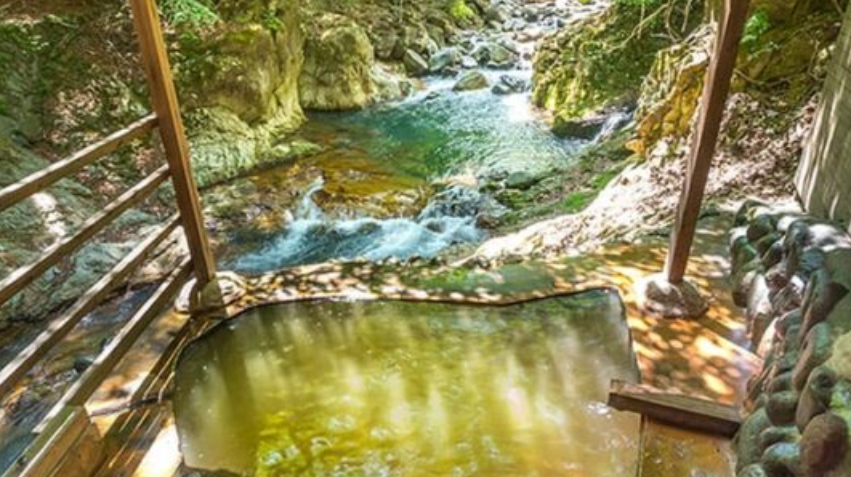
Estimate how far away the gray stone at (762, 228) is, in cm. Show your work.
Edges: (746, 235), (773, 220)
Real size: about 21.2 cm
Size in pixels = sqrt((773 - 746)^2 + (235 - 220)^2) = 31 px
Focal length: about 550 px
Distance = focal length * real size / size in pixels = 550 * 21.2 / 31 = 376.1 cm
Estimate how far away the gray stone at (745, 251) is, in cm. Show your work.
Edges: (741, 235), (741, 267)
Real size: about 22.3 cm
Size in pixels = 267 - 235 = 32 px
Distance = focal length * real size / size in pixels = 550 * 22.3 / 32 = 383.3 cm
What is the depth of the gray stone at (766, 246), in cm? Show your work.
Edges: (757, 255), (778, 233)
Real size: about 20.2 cm
Size in pixels = sqrt((778 - 757)^2 + (255 - 233)^2) = 30 px
Distance = focal length * real size / size in pixels = 550 * 20.2 / 30 = 370.3 cm
